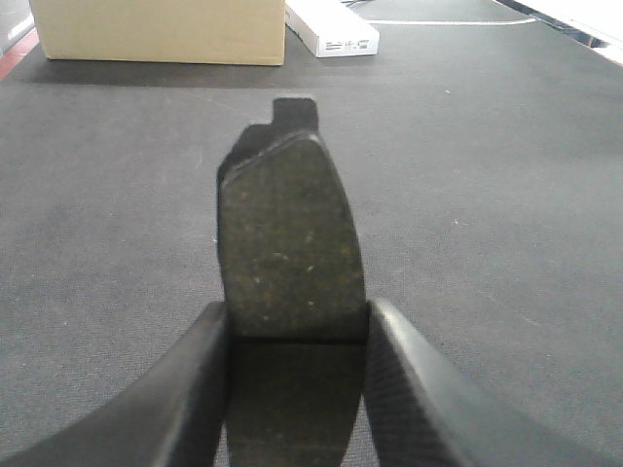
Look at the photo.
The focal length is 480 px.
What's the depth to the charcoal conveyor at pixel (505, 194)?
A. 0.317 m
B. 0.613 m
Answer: B
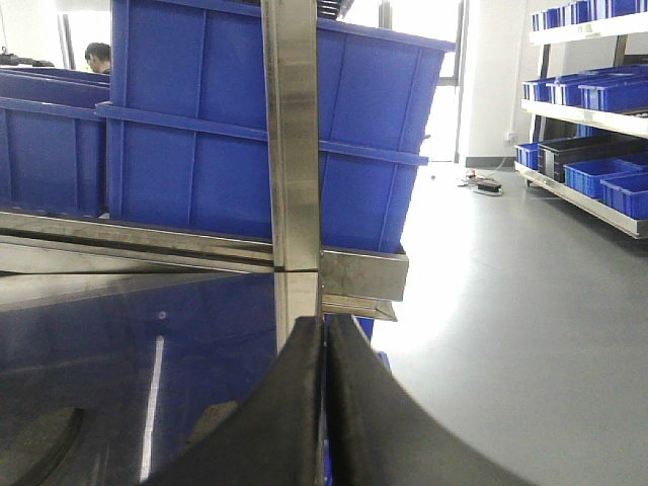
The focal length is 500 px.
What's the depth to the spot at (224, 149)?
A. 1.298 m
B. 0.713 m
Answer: B
